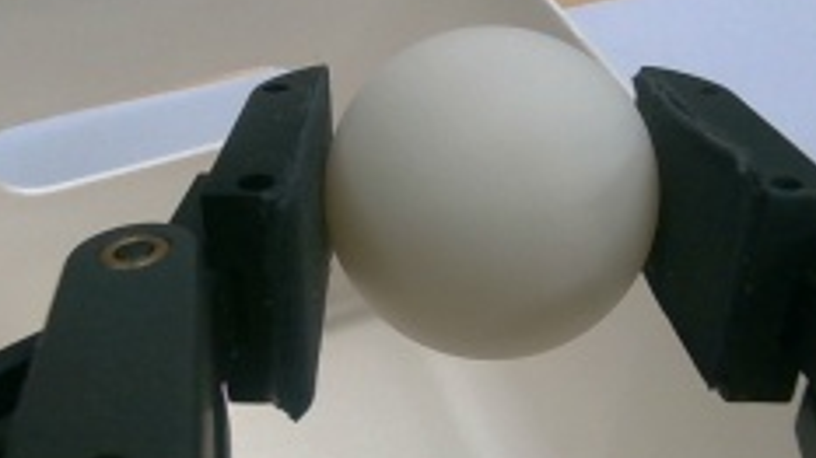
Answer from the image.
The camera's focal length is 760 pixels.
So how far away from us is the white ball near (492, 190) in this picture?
97 millimetres, roughly.
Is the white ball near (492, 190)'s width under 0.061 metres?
Yes
